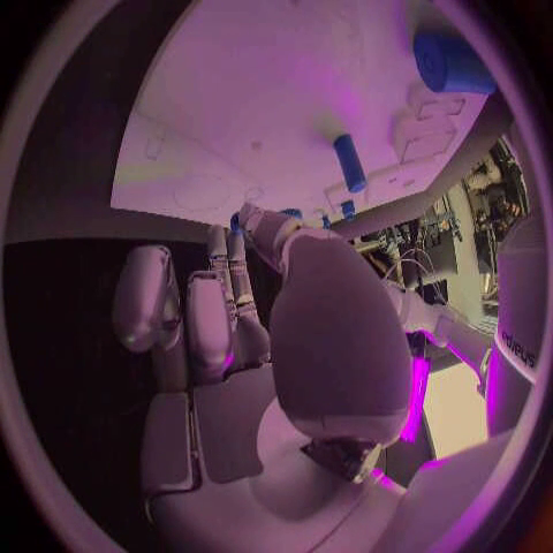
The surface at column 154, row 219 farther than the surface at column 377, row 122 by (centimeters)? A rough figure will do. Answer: 8
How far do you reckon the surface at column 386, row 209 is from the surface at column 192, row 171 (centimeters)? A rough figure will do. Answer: 43
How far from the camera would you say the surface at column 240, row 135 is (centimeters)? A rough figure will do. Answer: 9
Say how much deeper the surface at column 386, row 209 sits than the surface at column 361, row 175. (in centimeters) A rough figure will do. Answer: 23
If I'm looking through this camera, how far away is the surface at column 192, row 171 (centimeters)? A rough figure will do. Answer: 12
